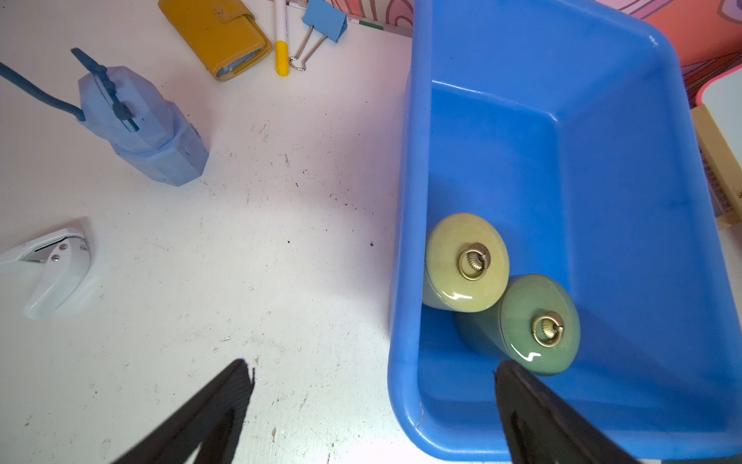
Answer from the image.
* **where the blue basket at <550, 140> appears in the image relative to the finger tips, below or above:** above
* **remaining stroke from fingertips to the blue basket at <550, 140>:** 0.335 m
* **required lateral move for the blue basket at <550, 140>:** right
